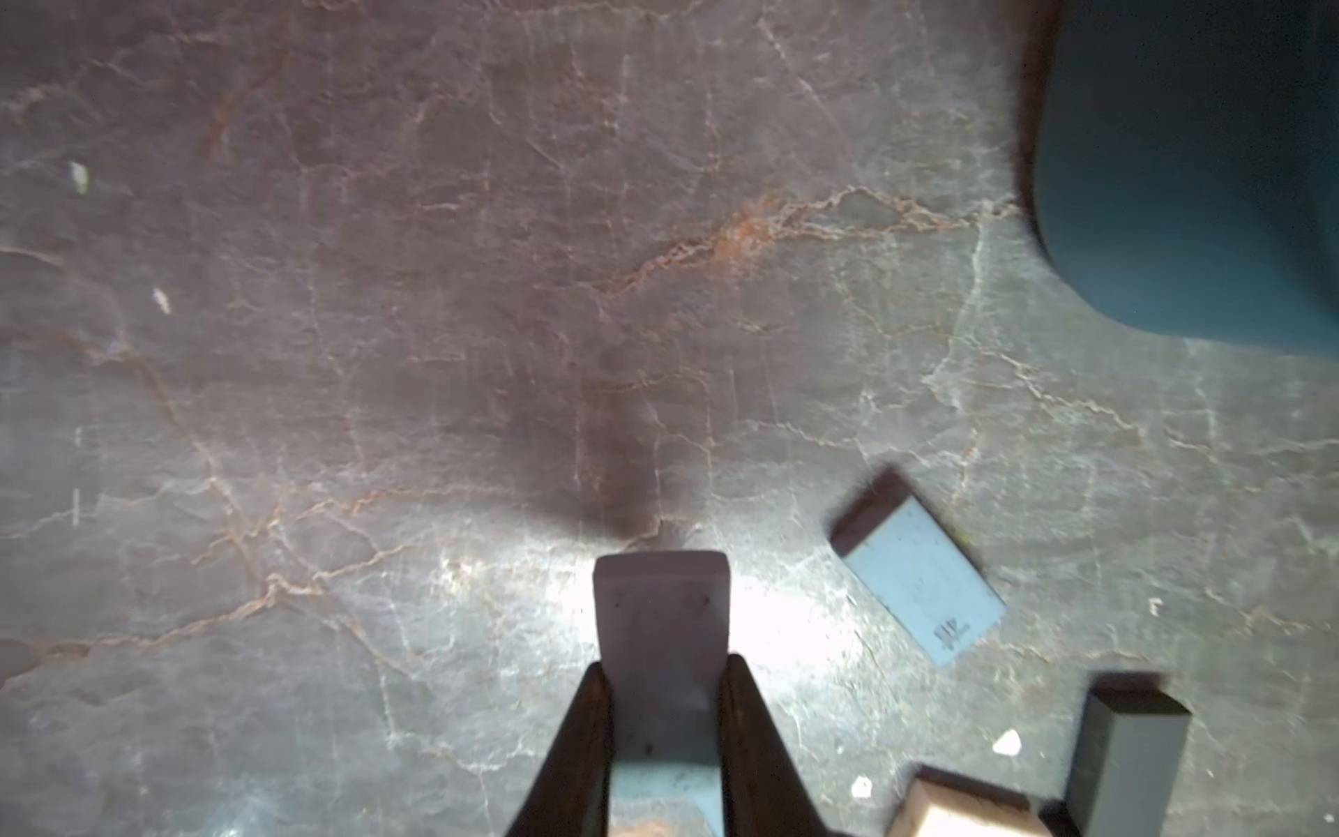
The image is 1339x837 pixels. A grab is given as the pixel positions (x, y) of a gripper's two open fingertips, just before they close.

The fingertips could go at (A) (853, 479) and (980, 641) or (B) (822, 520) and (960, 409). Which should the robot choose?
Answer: A

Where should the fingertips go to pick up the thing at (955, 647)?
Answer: [[849, 626], [976, 511]]

